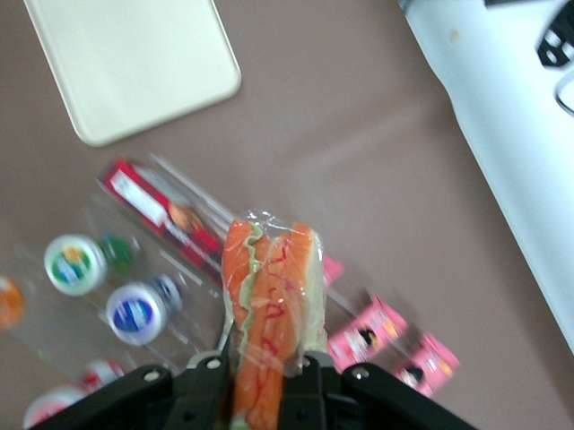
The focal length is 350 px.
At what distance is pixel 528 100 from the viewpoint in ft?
1.508

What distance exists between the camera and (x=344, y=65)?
53.6cm

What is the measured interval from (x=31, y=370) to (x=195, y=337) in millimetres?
255

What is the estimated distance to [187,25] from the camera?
530 mm

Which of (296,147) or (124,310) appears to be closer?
(124,310)

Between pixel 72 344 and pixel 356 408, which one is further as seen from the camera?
pixel 72 344

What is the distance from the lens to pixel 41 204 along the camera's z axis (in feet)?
1.716

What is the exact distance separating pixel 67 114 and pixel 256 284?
0.533 m

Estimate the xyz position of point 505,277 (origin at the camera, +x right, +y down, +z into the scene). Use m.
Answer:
(0.337, 0.097, 0.539)

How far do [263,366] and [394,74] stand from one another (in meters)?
0.530

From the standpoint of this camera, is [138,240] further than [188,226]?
Yes

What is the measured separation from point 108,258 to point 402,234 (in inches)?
16.00

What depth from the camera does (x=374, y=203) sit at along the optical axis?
53.5 centimetres

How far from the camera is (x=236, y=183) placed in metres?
0.530

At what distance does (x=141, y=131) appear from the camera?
0.527 m

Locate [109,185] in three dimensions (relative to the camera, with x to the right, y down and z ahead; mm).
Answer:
(-221, -36, 419)

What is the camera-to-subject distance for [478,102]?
503 mm
